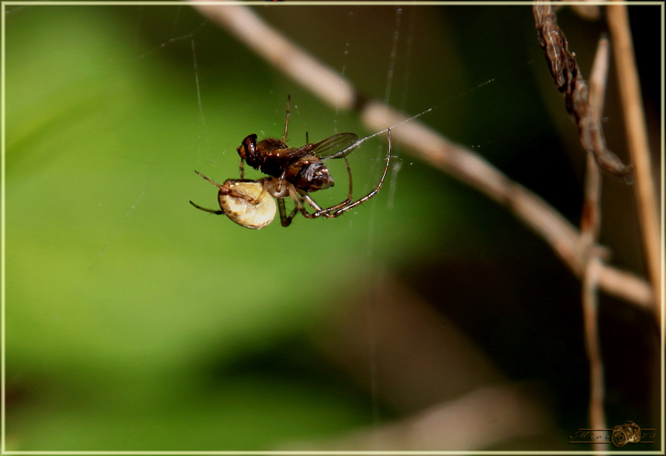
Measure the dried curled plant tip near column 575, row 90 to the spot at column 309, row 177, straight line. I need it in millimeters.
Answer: Around 25 millimeters
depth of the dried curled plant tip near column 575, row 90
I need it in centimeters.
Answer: Around 3.7 centimeters
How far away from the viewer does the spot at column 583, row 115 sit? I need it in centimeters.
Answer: Around 3.6 centimeters
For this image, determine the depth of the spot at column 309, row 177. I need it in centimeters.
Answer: Around 5.2 centimeters
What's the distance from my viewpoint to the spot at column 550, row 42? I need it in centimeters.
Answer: Around 3.7 centimeters
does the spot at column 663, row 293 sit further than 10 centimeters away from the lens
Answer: No
